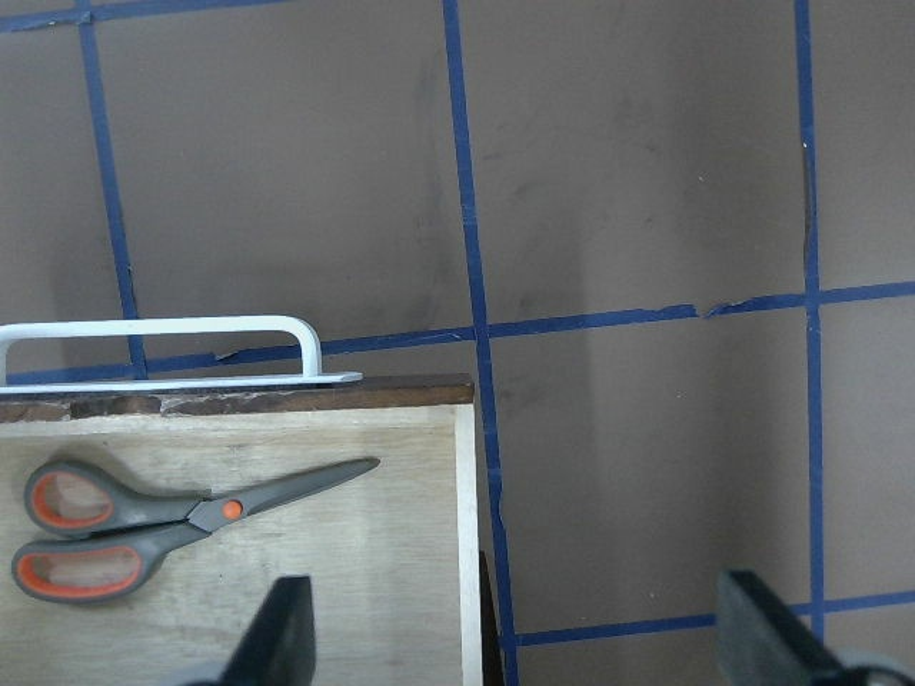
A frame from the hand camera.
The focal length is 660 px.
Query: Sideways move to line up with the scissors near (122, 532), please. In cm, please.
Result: 19.0 centimetres left, approximately.
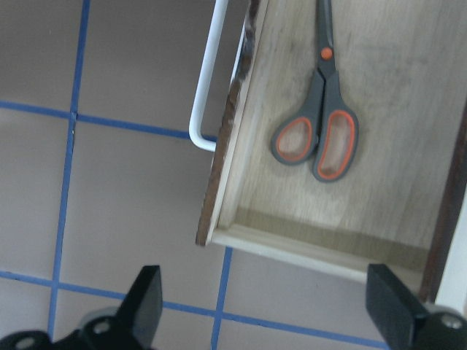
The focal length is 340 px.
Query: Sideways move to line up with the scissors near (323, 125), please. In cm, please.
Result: 6.6 centimetres right, approximately.
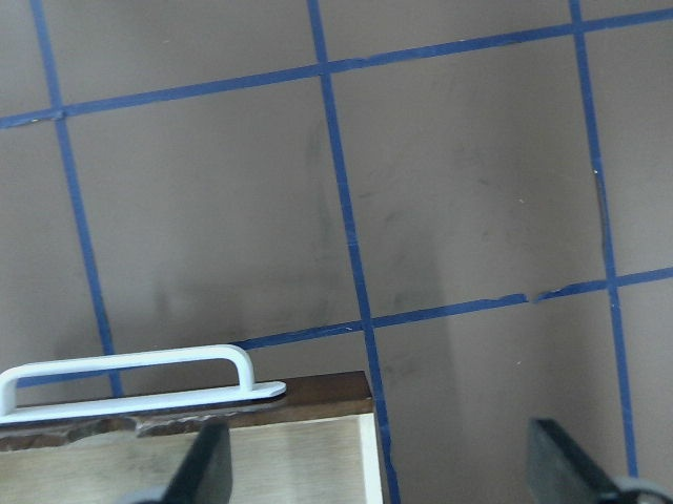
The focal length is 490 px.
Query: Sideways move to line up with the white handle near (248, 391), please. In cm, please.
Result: 7.0 centimetres left, approximately.
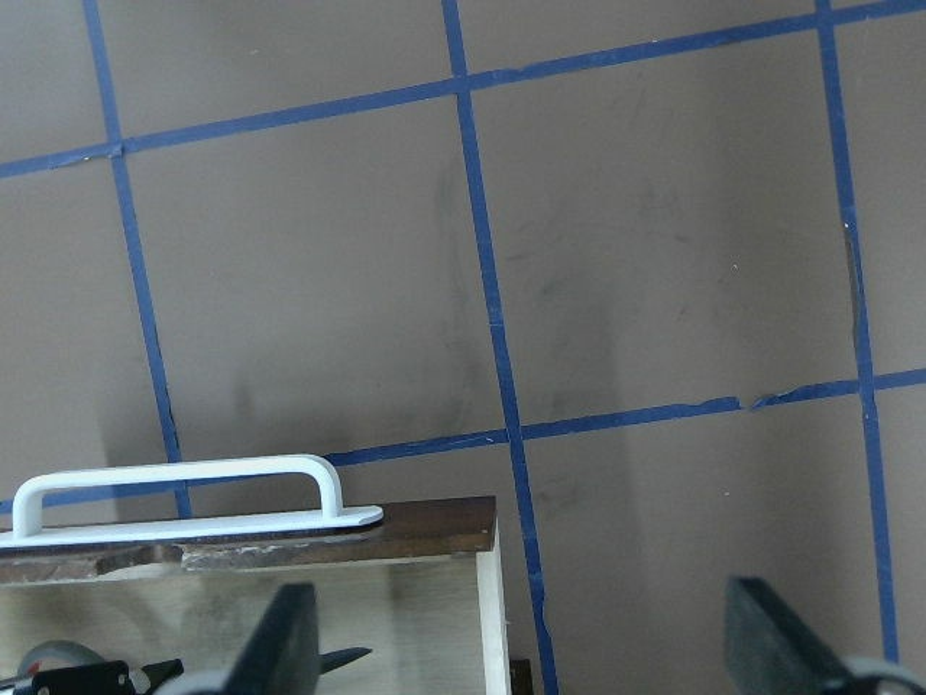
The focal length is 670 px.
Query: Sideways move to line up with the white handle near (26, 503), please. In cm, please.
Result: 23.4 centimetres left, approximately.
